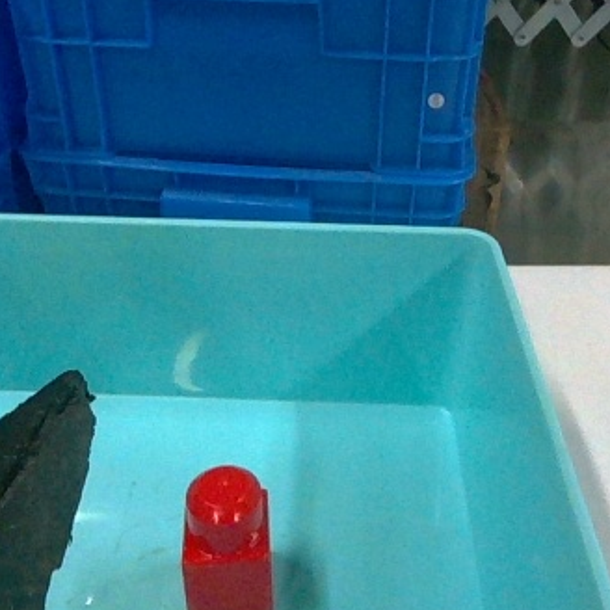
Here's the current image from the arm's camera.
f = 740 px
Hit the blue crate at 201,39 from its left side, as seen in the image: would it move toward the picture's middle? Yes
Would the centre of the photo get closer to the blue crate at 201,39 if the blue crate at 201,39 were nudged slightly leftward? No
